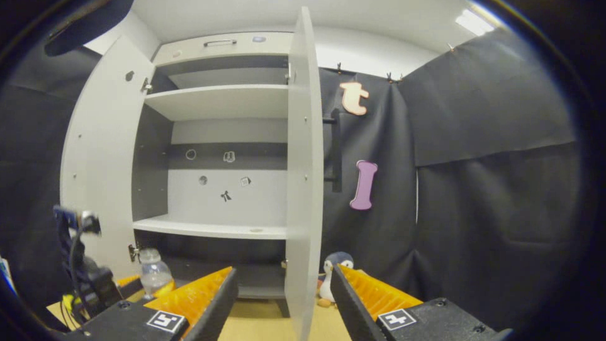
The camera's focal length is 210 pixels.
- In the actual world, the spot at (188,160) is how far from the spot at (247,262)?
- 0.547 m.
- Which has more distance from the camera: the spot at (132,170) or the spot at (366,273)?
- The spot at (366,273).
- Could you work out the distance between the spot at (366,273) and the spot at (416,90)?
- 1.304 m.
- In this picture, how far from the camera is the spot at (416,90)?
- 1.034 m.
